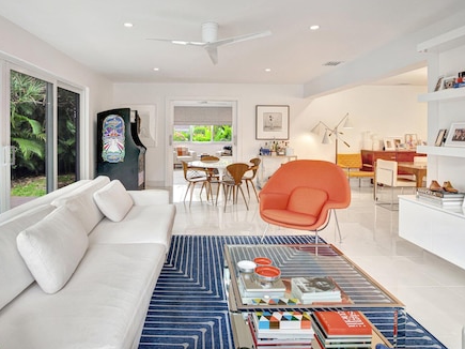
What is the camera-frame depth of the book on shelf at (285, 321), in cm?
146.7
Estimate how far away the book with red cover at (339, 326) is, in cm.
149.0
